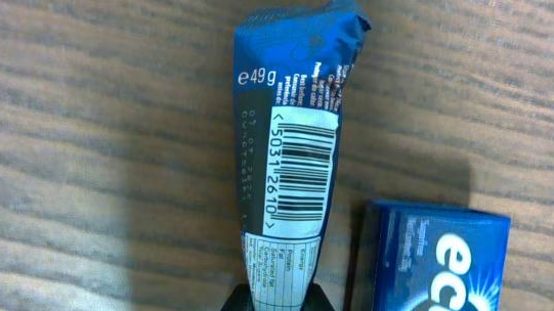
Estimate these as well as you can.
1. Someone told to hand over the right one of the barcode and the blue Eclipse gum pack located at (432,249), as seen in this photo, gives the barcode. Was that wrong?
yes
2. If the barcode were pushed sideways until it fit snugly against the blue Eclipse gum pack, which way would it travel in the photo, left or right?
right
